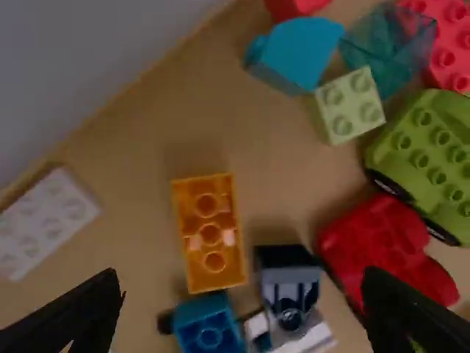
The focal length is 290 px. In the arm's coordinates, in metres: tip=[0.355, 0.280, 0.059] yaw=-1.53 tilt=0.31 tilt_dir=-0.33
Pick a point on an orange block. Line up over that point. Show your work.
Orange block: pixel (211, 232)
Going straight down, the gripper lands at: (229, 226)
Error right in the image ≈ -0.009 m
Error up in the image ≈ -0.004 m
Image right, in the arm's axes = (cos(yaw), sin(yaw)) = (cos(-1.53), sin(-1.53)) = (0.041, -0.999)
Image up, in the arm's axes = (-sin(yaw), cos(yaw)) = (0.999, 0.041)
Move = error right * image right + error up * image up = -0.009 * (0.041, -0.999) + (-0.004) * (0.999, 0.041) = (-0.004, 0.009) m
New position = tip + move = (0.355, 0.280) + (-0.004, 0.009) = (0.351, 0.289) m
Distance to move = sqrt((-0.004)^2 + 0.009^2) = 0.010 m
Lined up before the move (within 0.02 m)? 0.010 < 0.02, so yes
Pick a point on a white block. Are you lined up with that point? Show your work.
White block: pixel (44, 221)
Going straight down, the gripper lands at: (229, 226)
Error right in the image ≈ -0.100 m
Error up in the image ≈ 0.002 m
Image right, in the arm's axes = (cos(yaw), sin(yaw)) = (cos(-1.53), sin(-1.53)) = (0.041, -0.999)
Image up, in the arm's axes = (-sin(yaw), cos(yaw)) = (0.999, 0.041)
Move = error right * image right + error up * image up = -0.100 * (0.041, -0.999) + 0.002 * (0.999, 0.041) = (-0.002, 0.100) m
New position = tip + move = (0.355, 0.280) + (-0.002, 0.100) = (0.353, 0.380) m
Distance to move = sqrt((-0.002)^2 + 0.100^2) = 0.100 m
Lined up (within 0.02 m)? 0.100 >= 0.02, so no
